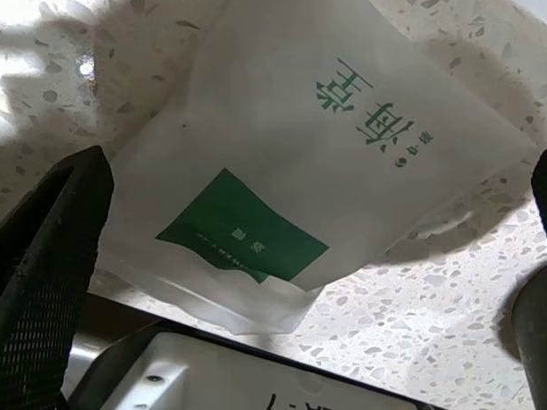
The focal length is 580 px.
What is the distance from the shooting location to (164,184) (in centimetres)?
12.9

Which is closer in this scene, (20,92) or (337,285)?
(20,92)

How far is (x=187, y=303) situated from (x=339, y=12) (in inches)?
3.54

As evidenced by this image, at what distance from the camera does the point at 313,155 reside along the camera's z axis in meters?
0.12

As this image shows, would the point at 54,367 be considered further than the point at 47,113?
No

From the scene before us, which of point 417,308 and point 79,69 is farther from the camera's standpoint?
point 417,308

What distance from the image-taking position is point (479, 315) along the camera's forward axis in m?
0.19

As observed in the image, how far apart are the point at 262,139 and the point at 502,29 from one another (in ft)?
0.18

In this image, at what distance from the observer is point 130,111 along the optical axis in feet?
0.43

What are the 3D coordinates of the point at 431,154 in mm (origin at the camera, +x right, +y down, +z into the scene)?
(33, -10, 120)

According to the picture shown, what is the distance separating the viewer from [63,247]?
0.10 metres

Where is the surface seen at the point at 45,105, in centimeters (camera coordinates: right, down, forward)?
(-5.0, -2.2, 12.9)

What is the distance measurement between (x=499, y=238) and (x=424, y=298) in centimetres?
3.1

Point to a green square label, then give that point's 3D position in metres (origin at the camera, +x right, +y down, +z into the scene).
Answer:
(244, 230), at (-0.006, 0.006, 0.132)

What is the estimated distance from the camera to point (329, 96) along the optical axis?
0.370 feet

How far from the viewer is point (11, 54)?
4.72 inches

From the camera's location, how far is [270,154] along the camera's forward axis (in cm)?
12.0

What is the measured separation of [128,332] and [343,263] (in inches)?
8.76
